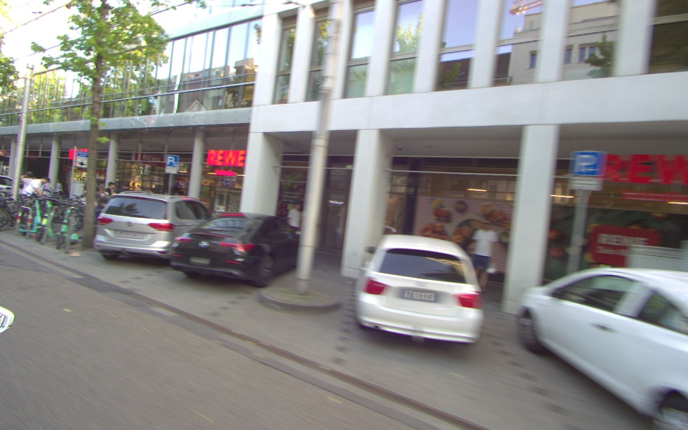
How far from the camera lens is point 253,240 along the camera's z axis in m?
6.90

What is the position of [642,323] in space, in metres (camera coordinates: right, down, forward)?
(2.81, 0.90, 3.35)

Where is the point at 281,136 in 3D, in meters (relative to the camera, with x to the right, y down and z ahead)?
(-2.04, -2.70, 11.29)

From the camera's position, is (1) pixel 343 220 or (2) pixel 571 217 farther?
(1) pixel 343 220

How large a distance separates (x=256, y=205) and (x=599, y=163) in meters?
8.90

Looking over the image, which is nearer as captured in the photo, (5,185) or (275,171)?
(275,171)

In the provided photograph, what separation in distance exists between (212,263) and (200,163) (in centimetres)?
847

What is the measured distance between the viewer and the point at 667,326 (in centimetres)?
340

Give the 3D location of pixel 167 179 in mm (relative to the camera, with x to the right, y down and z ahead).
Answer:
(-10049, -2470, 19977)

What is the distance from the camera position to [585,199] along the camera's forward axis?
986 centimetres

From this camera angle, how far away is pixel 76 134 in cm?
1808

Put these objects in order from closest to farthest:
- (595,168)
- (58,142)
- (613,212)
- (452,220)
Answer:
1. (595,168)
2. (613,212)
3. (452,220)
4. (58,142)

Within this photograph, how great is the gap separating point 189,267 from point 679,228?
11393 millimetres

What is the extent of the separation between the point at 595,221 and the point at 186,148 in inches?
674

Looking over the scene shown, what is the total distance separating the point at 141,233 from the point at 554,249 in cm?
1073

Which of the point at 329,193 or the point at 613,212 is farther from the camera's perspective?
the point at 329,193

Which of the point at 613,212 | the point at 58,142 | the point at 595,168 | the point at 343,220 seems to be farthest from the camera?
the point at 58,142

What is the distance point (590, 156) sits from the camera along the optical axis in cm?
634

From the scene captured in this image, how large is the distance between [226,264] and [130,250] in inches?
109

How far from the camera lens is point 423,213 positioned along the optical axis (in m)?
12.2

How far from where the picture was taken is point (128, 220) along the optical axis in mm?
7716

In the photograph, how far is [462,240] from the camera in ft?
37.6

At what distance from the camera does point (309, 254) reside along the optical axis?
6.42 meters
